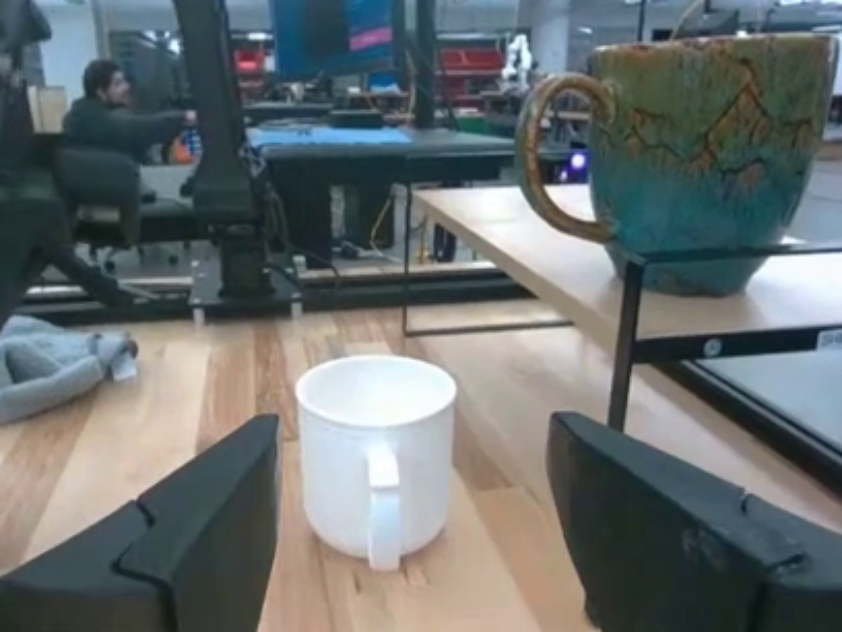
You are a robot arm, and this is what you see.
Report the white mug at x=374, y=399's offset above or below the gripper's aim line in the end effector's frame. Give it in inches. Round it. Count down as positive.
5
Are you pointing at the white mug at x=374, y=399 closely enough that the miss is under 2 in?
No
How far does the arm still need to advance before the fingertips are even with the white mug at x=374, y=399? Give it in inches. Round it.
10
